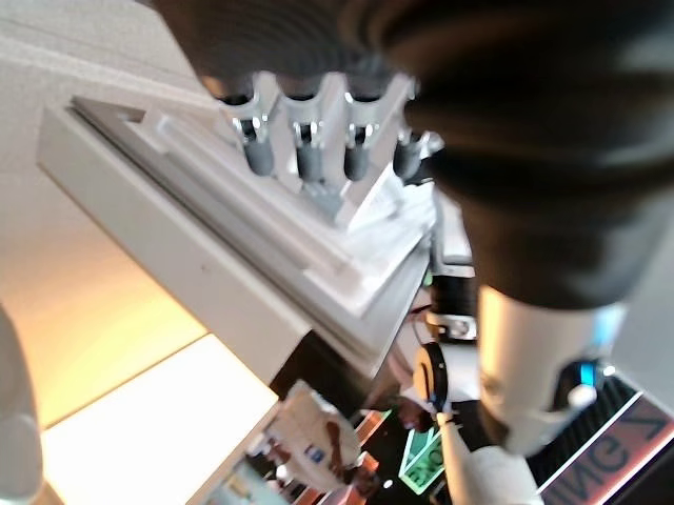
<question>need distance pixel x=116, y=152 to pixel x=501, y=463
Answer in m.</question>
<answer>0.445 m</answer>
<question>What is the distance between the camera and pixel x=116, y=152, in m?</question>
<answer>0.205 m</answer>
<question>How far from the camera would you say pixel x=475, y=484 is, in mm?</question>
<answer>354 mm</answer>
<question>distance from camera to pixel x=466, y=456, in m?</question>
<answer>0.366 m</answer>
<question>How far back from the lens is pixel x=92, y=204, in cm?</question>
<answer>21.1 cm</answer>
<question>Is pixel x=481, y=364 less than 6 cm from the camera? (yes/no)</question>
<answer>no</answer>
